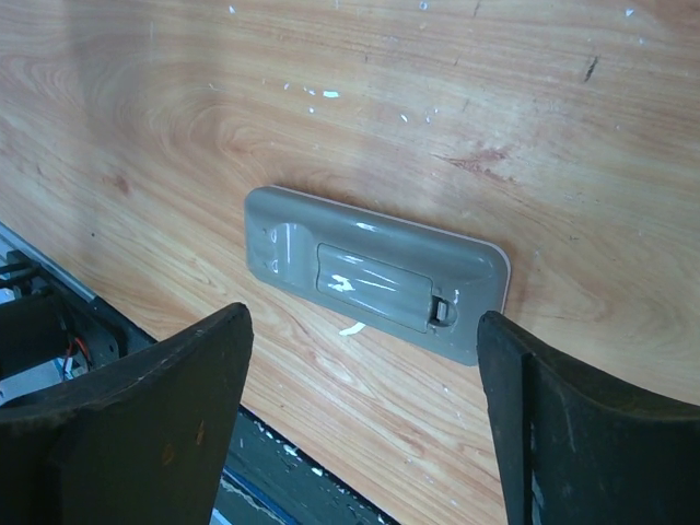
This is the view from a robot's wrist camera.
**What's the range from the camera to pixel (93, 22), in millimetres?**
298

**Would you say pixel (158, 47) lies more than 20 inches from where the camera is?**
No

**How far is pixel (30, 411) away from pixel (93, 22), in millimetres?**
307

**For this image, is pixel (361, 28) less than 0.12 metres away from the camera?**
No

